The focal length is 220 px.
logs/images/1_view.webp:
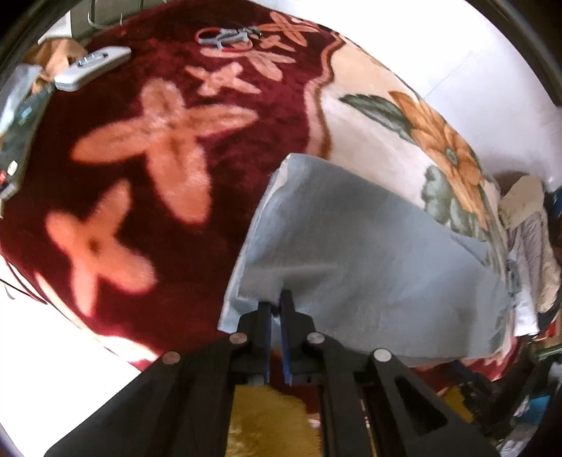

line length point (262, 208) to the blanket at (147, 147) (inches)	4.3
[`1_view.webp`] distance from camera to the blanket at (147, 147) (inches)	5.7
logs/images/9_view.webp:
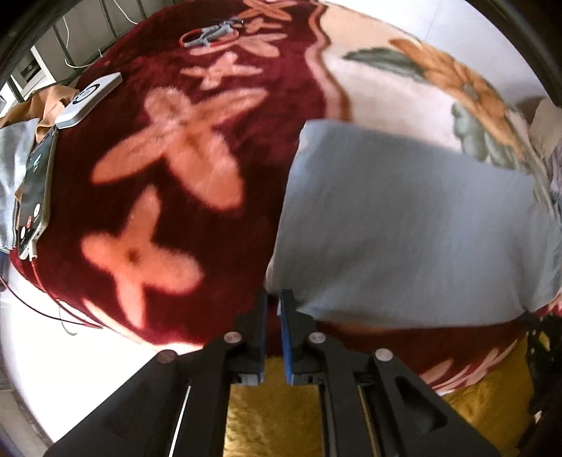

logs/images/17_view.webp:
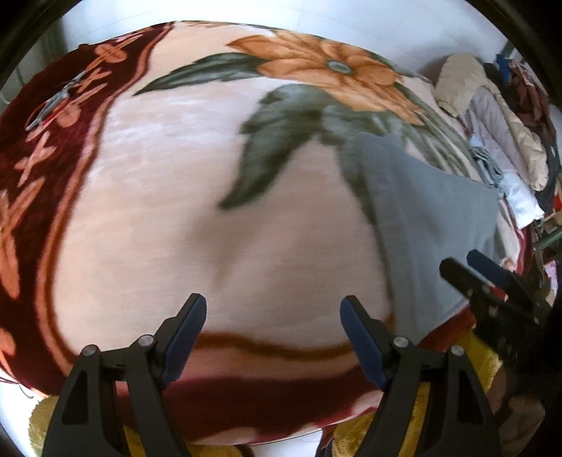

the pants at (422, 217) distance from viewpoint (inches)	7.6
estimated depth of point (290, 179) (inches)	7.1
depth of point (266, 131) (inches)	7.9
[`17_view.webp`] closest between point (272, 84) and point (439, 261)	point (439, 261)
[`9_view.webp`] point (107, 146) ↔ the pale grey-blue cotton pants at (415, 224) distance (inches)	10.7
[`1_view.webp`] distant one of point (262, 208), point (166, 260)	point (262, 208)
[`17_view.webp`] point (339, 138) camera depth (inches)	8.6
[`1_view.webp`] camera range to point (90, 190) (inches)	4.6
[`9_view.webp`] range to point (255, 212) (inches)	5.6
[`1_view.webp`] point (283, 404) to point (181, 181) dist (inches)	7.2
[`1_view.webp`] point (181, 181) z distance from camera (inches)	5.9
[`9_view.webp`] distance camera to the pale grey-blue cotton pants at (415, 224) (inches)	5.5
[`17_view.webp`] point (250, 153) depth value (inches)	7.3
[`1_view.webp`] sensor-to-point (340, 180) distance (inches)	7.7
